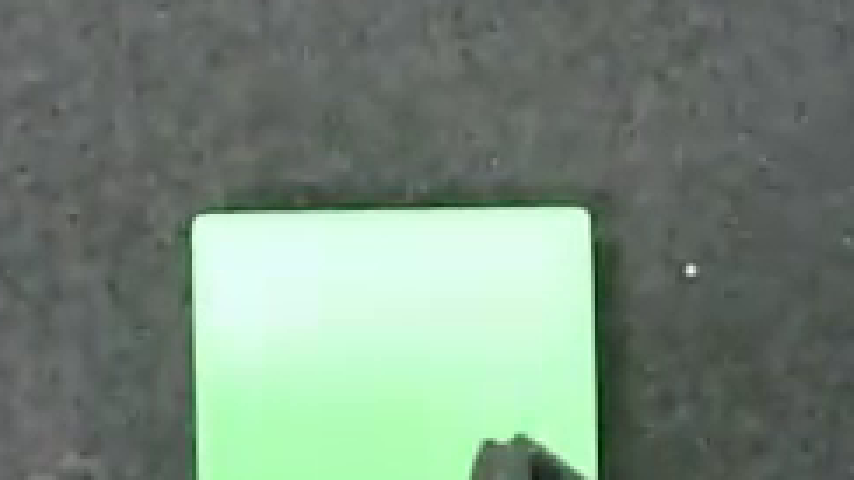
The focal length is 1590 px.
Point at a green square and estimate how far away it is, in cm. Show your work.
Location: (369, 341)
Edges: (199, 414), (598, 407)
Apparent span = √((598 - 199)² + (414 - 407)²) = 399 px
True span ≈ 3.5 cm
Depth = focal length · true span / apparent span = 1590 · 3.5 / 399 = 13.9 cm
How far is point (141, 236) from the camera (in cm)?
14.8
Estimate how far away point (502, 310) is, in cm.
14.0
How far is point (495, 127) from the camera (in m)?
0.148
